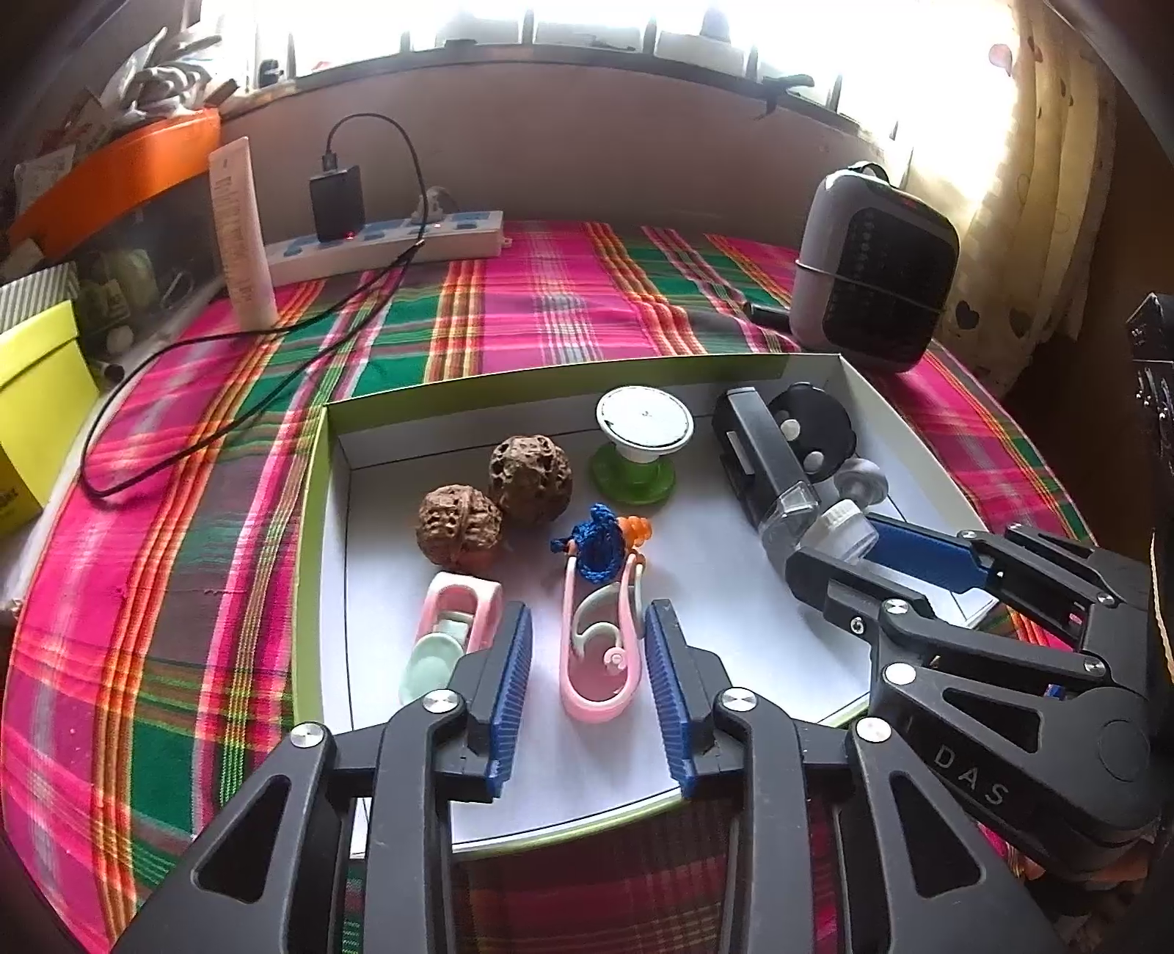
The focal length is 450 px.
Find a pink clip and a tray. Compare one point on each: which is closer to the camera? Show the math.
Pink clip: at (596, 674), depth ≈ 11.3 cm
Tray: at (385, 448), depth ≈ 16.5 cm
Comparison: 11.3 < 16.5
Closer to the camera: pink clip
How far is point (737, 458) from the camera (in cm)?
16.6
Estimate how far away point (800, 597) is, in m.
0.140
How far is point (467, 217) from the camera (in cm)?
34.3
